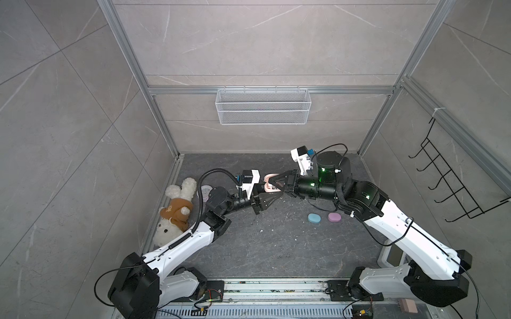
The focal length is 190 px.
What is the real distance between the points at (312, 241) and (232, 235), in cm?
36.6
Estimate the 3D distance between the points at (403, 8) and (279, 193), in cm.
82.9
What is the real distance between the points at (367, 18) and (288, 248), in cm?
97.6
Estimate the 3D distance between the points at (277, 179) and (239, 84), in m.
0.57
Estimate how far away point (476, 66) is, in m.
0.60
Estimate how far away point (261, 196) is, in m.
0.59
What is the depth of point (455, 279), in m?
0.38
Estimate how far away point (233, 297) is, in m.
0.74
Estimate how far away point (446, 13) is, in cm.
70.5
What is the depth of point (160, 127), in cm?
107.7
